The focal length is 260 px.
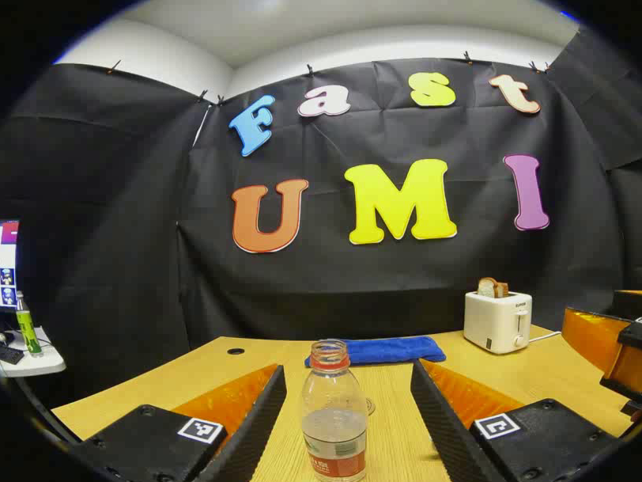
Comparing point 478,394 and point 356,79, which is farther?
point 356,79

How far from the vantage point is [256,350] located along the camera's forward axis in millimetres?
665

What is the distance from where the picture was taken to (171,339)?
751 mm

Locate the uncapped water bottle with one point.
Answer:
[334, 416]

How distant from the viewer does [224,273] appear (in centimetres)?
82.5

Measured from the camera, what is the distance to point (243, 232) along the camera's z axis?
84.3 centimetres

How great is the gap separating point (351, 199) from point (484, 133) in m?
0.583

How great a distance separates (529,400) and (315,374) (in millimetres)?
376

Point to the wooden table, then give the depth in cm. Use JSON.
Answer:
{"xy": [526, 373], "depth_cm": 30.4}

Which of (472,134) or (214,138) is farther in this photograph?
(214,138)

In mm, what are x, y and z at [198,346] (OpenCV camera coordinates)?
(-487, 441, 817)

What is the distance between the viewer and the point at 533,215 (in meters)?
0.618

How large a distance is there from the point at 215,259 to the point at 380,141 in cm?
73.2

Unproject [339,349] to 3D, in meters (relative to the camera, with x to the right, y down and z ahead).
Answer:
(0.012, 0.090, 0.169)

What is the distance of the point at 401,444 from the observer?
8.20 inches

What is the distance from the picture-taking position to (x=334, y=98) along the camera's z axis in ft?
2.852

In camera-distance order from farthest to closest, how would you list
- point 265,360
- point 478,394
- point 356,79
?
point 356,79 > point 265,360 > point 478,394

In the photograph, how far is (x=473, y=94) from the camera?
73.3cm

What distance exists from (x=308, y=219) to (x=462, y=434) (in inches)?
30.01
